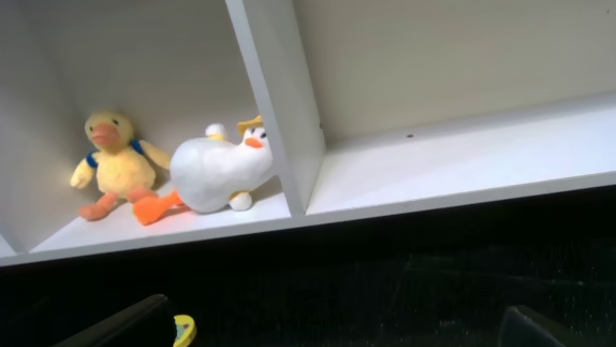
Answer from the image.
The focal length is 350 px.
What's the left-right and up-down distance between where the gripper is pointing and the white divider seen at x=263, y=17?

6.8 cm to the left and 6.7 cm up

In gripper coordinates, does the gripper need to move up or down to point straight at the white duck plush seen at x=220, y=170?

down

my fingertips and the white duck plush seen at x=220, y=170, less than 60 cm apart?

yes

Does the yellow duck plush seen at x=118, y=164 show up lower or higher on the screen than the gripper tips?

higher

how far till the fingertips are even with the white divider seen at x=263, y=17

24.3 cm

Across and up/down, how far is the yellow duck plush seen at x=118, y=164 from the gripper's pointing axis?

27.6 cm to the left and 9.3 cm down

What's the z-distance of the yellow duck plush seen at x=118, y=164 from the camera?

42.3 cm

